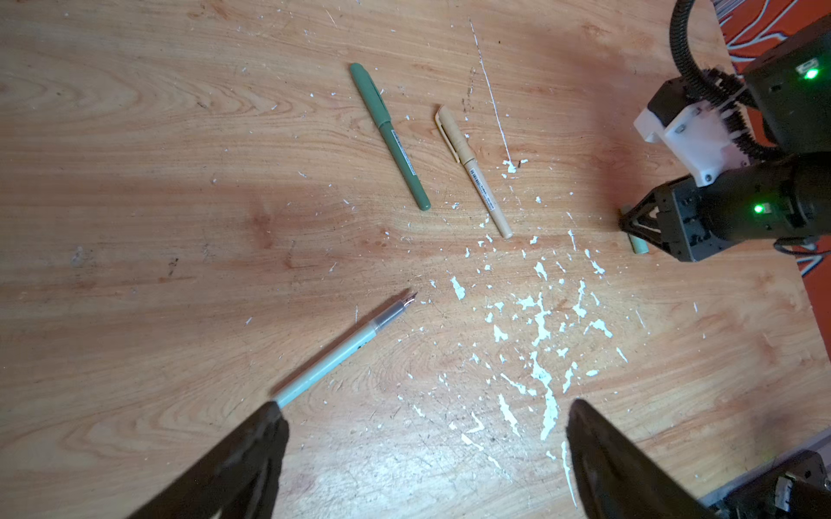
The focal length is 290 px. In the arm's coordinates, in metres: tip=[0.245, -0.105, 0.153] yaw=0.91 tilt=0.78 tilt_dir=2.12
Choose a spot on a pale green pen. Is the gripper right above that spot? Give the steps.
Pale green pen: at (333, 356)
Where the gripper would land: (358, 367)
Offset right in the image ≈ -0.020 m
Offset up in the image ≈ 0.009 m
Image right, in the arm's axes = (cos(yaw), sin(yaw)) = (cos(0.91), sin(0.91)) = (0.614, 0.790)
Image up, in the arm's axes = (-sin(yaw), cos(yaw)) = (-0.790, 0.614)
Move = offset right · image right + offset up · image up = -0.020 · (0.614, 0.790) + 0.009 · (-0.790, 0.614) = (-0.019, -0.010) m
Target = tip + move = (0.245, -0.105) + (-0.019, -0.010) = (0.226, -0.115) m
Length of the move = √((-0.019)² + (-0.010)²) = 0.021 m
Lined up (within 0.02 m)? 0.021 ≥ 0.02, so no
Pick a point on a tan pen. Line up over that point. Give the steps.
Tan pen: at (471, 171)
Where the gripper would land: (358, 367)
Offset right in the image ≈ 0.101 m
Offset up in the image ≈ 0.167 m
Image right, in the arm's axes = (cos(yaw), sin(yaw)) = (cos(0.91), sin(0.91)) = (0.614, 0.790)
Image up, in the arm's axes = (-sin(yaw), cos(yaw)) = (-0.790, 0.614)
Move = offset right · image right + offset up · image up = 0.101 · (0.614, 0.790) + 0.167 · (-0.790, 0.614) = (-0.070, 0.182) m
Target = tip + move = (0.245, -0.105) + (-0.070, 0.182) = (0.175, 0.077) m
Length of the move = √((-0.070)² + 0.182²) = 0.195 m
Lined up before the move (within 0.02 m)? 0.195 ≥ 0.02, so no
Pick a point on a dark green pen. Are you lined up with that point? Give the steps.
Dark green pen: at (388, 134)
Where the gripper would land: (358, 367)
Offset right in the image ≈ 0.017 m
Offset up in the image ≈ 0.185 m
Image right, in the arm's axes = (cos(yaw), sin(yaw)) = (cos(0.91), sin(0.91)) = (0.614, 0.790)
Image up, in the arm's axes = (-sin(yaw), cos(yaw)) = (-0.790, 0.614)
Move = offset right · image right + offset up · image up = 0.017 · (0.614, 0.790) + 0.185 · (-0.790, 0.614) = (-0.136, 0.127) m
Target = tip + move = (0.245, -0.105) + (-0.136, 0.127) = (0.109, 0.022) m
Length of the move = √((-0.136)² + 0.127²) = 0.186 m
Lined up (within 0.02 m)? 0.186 ≥ 0.02, so no
